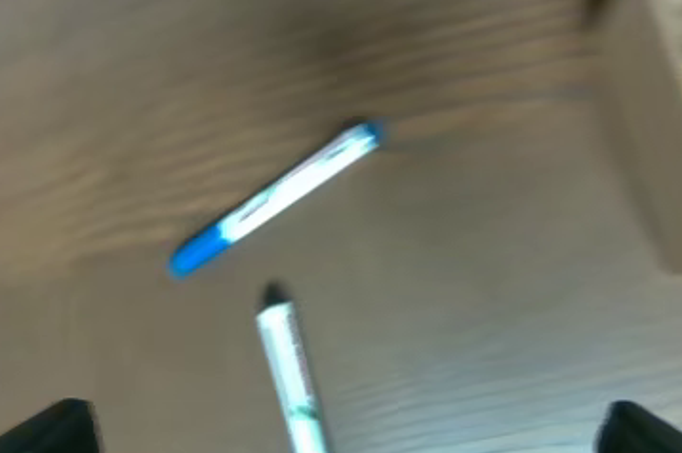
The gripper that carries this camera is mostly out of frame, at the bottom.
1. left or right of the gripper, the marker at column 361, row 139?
Right.
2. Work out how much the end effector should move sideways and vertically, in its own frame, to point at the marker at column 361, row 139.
Right by 0.011 m, then down by 0.040 m.
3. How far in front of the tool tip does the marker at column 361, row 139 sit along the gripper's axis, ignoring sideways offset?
0.254 m.
